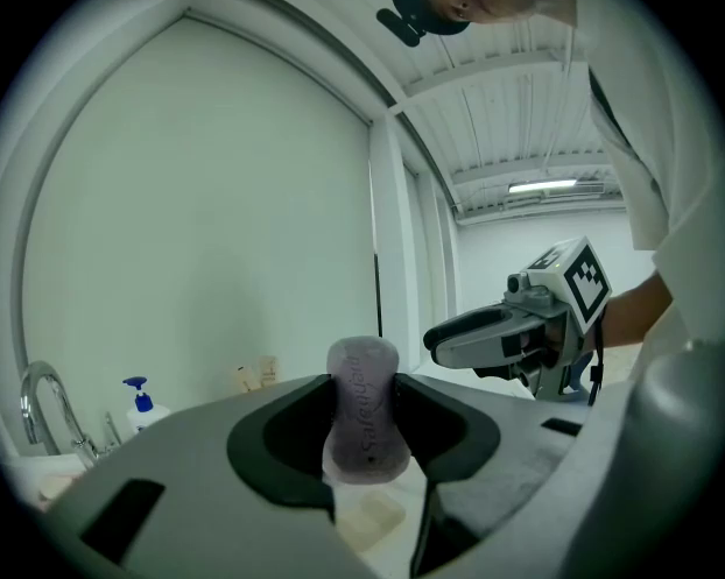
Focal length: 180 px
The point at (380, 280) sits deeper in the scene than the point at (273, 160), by 0.64 meters.
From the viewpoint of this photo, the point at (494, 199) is 3.12 meters away.
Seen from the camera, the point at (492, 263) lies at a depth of 3.35 meters.
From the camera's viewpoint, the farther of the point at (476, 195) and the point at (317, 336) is the point at (476, 195).
